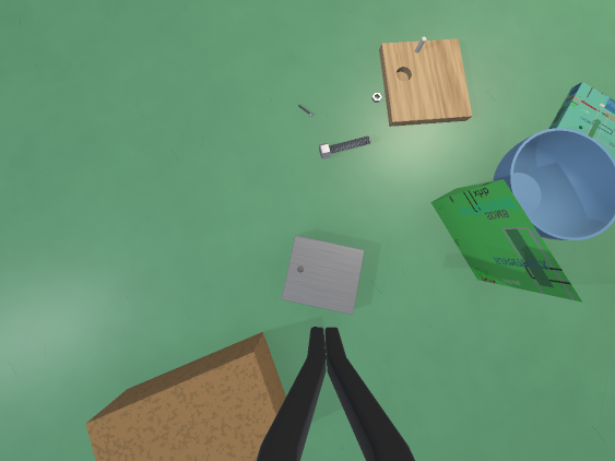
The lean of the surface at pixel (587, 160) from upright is 10°.
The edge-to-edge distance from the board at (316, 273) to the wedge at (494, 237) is 3.9 inches.
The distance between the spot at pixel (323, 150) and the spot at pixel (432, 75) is 6.3 inches.
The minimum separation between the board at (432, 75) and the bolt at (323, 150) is 1.3 inches.
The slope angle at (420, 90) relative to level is 0°.
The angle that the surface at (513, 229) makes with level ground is 90°.
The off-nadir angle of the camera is 3°.
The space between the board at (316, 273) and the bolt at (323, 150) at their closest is 3.6 inches.
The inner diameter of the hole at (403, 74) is 0.7 inches.
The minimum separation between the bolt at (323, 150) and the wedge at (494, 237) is 3.8 inches.
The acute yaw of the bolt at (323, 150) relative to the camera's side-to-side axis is 15°.
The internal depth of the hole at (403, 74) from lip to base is 0.4 inches.
